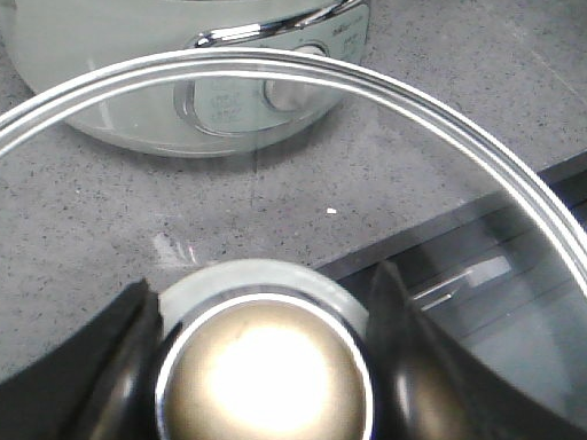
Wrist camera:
closer one? the pot at (140, 79) / point (228, 4)

pot at (140, 79)

closer one? point (529, 83) / point (109, 218)

point (109, 218)

closer one? point (334, 351) / point (253, 12)

point (334, 351)

